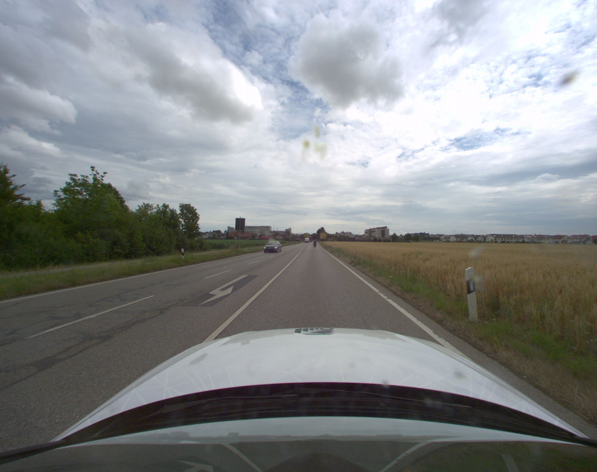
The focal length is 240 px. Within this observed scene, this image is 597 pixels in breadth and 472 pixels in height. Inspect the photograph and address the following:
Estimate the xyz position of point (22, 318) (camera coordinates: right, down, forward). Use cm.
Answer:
(-557, 165, 516)

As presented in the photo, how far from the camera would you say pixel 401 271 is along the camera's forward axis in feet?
31.8

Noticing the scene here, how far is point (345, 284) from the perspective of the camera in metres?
8.51

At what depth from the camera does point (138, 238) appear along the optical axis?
71.0ft

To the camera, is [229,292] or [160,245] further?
[160,245]

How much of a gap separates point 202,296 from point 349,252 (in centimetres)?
2098

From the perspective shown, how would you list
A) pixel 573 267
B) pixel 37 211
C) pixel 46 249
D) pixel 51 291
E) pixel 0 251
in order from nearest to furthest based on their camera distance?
pixel 573 267 → pixel 51 291 → pixel 0 251 → pixel 46 249 → pixel 37 211

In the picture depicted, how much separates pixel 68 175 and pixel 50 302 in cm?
1759

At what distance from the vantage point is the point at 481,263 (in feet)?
23.2

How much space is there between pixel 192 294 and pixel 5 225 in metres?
15.1

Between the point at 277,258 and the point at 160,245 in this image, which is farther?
the point at 160,245

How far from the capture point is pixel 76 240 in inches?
722

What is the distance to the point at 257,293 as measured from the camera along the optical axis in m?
7.00

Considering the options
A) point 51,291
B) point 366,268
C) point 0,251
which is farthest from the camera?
point 0,251

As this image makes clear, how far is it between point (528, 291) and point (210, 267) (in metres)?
14.3

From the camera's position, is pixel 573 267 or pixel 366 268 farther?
pixel 366 268

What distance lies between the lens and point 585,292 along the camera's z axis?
3699 millimetres

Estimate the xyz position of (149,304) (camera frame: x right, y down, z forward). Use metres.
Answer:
(-3.64, 1.66, 6.09)

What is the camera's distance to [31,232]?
47.2 ft

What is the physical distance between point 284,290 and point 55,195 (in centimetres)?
2116

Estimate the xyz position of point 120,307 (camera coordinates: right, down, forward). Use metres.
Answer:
(-4.15, 1.65, 5.84)

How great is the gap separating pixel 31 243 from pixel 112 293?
39.8ft

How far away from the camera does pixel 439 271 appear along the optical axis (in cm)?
782
